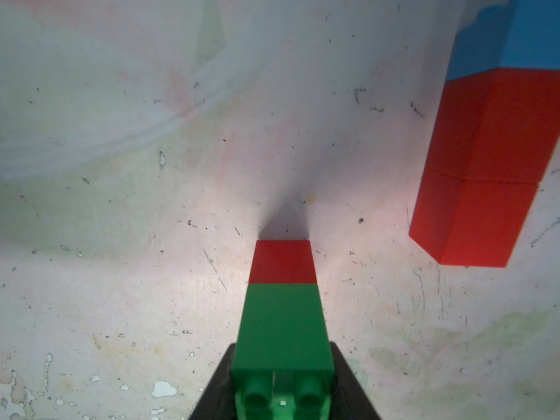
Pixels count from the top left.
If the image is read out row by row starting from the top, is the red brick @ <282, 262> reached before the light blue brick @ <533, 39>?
No.
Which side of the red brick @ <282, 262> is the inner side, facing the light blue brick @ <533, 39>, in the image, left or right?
Right.
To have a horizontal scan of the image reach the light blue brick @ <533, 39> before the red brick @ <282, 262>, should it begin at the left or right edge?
Right.
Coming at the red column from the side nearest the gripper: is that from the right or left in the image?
Left.
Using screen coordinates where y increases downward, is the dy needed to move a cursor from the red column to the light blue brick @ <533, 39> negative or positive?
Negative.
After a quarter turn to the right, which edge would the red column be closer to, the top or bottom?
Bottom.
